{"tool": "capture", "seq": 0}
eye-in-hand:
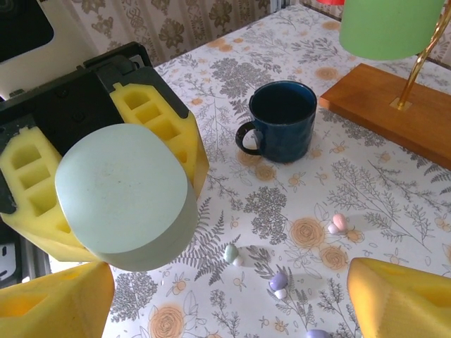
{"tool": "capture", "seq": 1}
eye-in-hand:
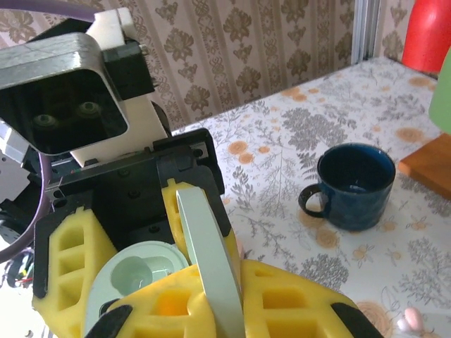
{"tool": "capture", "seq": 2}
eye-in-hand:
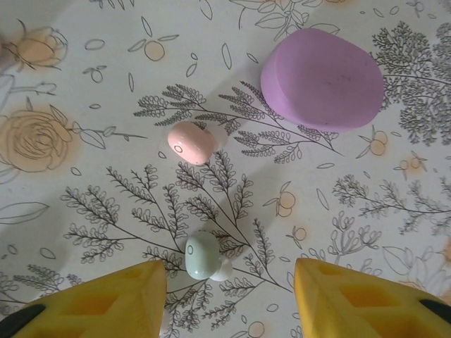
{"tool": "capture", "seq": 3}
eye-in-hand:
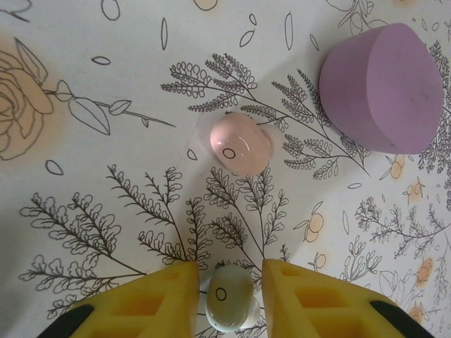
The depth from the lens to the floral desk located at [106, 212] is 8 cm.
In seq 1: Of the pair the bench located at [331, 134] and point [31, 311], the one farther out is the bench located at [331, 134].
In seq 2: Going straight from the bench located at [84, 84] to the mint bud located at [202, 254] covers 9 cm.
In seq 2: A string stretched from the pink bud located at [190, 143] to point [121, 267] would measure 7 cm.
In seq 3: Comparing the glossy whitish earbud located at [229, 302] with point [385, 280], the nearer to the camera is the glossy whitish earbud located at [229, 302].
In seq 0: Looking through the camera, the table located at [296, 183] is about 39 cm away.
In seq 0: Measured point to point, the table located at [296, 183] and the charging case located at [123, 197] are 32 cm apart.
